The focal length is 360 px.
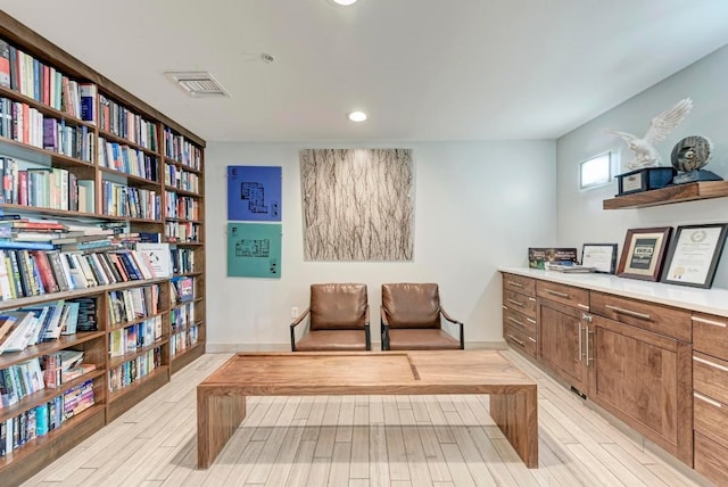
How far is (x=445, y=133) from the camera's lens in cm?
381

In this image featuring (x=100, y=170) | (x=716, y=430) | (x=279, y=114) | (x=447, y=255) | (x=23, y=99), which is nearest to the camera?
(x=716, y=430)

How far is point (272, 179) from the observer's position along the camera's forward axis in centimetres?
405

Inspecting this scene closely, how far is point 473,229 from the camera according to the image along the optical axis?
13.5ft

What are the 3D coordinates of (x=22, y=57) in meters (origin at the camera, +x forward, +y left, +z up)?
(1.96, 1.86, 1.01)

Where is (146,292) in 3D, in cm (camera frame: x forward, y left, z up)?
(296, 179, -41)

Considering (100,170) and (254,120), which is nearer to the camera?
(100,170)

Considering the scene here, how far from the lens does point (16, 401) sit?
189cm

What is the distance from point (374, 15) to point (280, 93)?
45.9 inches

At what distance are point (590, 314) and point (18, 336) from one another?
3.48 metres

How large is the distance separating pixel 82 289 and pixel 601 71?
3703mm

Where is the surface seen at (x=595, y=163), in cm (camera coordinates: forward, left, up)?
(341, -219, 76)

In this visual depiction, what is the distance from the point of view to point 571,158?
3.79 meters

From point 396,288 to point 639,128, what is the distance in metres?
2.51

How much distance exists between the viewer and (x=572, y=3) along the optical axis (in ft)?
5.82

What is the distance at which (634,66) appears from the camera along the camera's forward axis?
2.41m

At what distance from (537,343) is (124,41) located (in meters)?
3.80

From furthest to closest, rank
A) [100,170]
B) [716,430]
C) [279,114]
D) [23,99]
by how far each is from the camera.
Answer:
1. [279,114]
2. [100,170]
3. [23,99]
4. [716,430]

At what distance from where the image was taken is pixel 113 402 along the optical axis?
250 cm

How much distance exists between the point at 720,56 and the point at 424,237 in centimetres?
263

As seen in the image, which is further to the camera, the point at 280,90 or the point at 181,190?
the point at 181,190

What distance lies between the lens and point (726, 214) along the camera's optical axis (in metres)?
2.20

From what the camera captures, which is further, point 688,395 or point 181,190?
point 181,190
